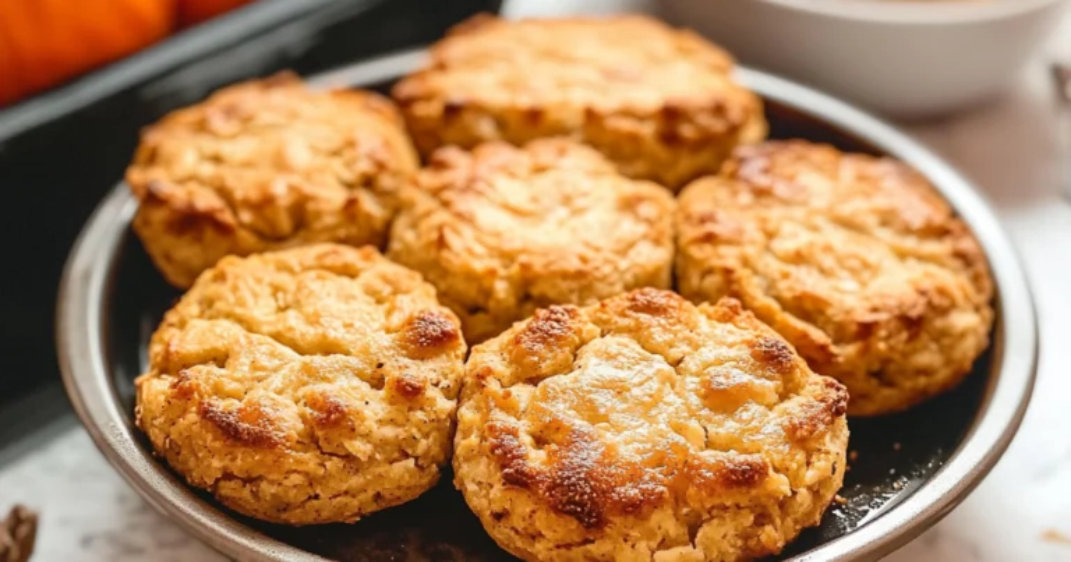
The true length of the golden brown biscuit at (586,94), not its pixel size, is 8.3 centimetres.
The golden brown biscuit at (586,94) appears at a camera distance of 37.4 centimetres.
